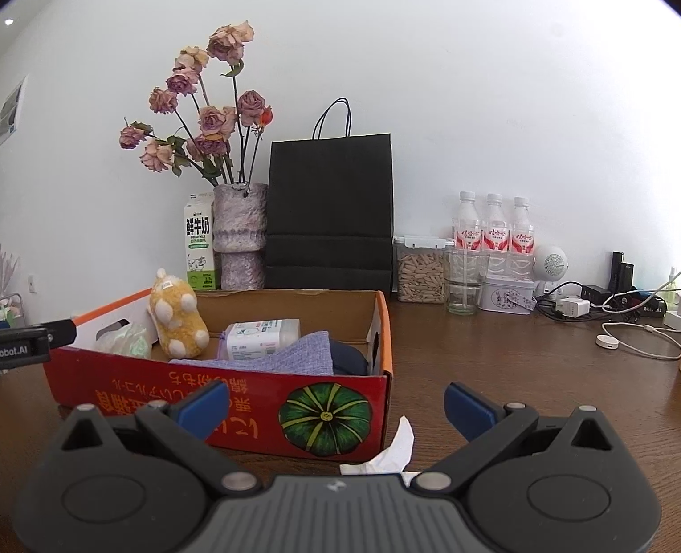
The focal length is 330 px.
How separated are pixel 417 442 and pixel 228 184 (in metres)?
0.619

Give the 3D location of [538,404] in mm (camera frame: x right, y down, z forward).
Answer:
(192, 119, 260)

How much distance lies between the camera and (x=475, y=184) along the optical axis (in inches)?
26.53

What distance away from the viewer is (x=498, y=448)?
6.2 centimetres

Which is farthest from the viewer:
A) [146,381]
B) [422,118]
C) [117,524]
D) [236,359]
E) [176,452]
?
[422,118]

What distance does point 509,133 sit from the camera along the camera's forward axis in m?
0.636

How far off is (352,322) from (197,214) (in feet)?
1.660

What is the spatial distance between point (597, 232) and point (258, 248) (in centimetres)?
79.8

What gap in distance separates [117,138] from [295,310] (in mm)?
950

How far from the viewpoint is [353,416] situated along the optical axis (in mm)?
193

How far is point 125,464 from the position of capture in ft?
0.158

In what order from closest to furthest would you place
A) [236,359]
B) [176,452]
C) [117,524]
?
[117,524]
[176,452]
[236,359]

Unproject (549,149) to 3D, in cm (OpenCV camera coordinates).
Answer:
(48.3, -30.7, 61.8)

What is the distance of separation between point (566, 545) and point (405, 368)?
0.336m

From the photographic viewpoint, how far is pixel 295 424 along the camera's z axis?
0.649 ft

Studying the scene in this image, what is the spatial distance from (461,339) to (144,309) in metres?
0.447

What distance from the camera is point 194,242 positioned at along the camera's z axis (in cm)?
72.7

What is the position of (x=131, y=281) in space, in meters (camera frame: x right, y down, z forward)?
(-0.669, 0.002, 0.913)

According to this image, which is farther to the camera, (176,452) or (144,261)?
(144,261)

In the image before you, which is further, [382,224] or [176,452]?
[382,224]

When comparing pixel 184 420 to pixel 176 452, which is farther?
pixel 184 420

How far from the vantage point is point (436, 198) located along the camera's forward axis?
69.9cm

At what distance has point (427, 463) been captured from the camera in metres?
0.201
